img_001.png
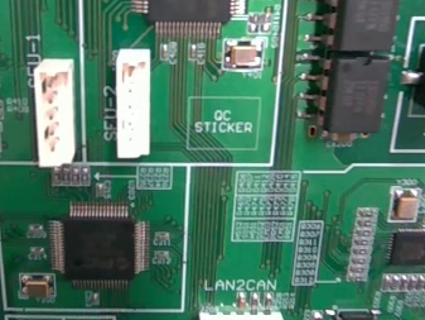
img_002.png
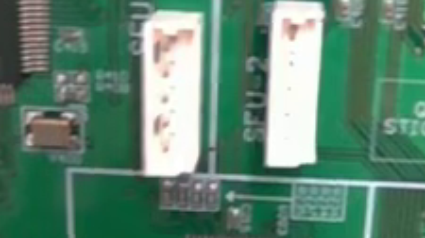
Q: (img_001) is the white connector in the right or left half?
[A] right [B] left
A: B
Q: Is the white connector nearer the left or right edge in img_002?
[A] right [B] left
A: A
